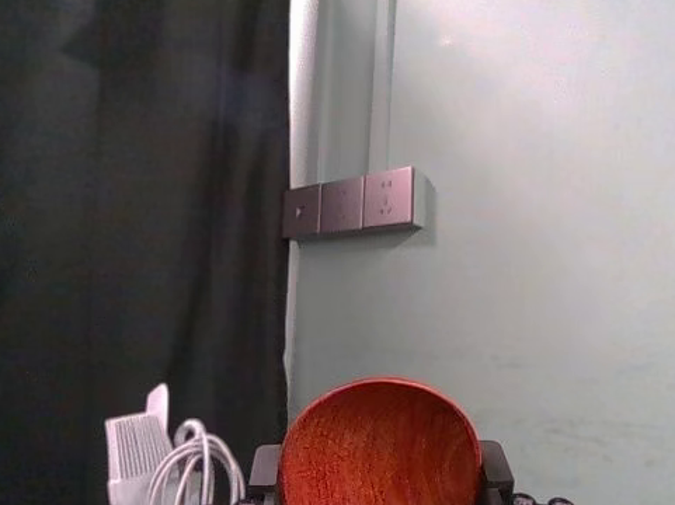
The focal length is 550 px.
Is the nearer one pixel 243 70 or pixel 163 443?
pixel 163 443

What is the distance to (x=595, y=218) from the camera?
68.1 centimetres

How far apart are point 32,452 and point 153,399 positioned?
22.13 inches

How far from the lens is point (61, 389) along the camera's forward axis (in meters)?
0.777

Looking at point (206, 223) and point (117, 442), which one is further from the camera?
point (206, 223)

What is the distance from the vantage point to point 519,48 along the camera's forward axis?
30.65 inches

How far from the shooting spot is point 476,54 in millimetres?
820

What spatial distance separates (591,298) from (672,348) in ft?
0.336

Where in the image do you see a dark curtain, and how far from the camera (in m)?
(104, 204), 0.827 m

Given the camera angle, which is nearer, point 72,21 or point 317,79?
point 72,21

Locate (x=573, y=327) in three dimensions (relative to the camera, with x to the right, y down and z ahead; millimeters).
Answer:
(291, 93, 678)

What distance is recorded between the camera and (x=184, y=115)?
916mm

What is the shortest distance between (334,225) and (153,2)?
1.552 ft

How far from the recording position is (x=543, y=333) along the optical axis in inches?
27.48

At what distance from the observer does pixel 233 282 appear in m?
0.917

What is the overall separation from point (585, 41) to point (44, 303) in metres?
0.818

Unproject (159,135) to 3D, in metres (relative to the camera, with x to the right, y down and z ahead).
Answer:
(-0.285, -0.187, 0.886)

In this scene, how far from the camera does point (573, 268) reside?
68.9 centimetres
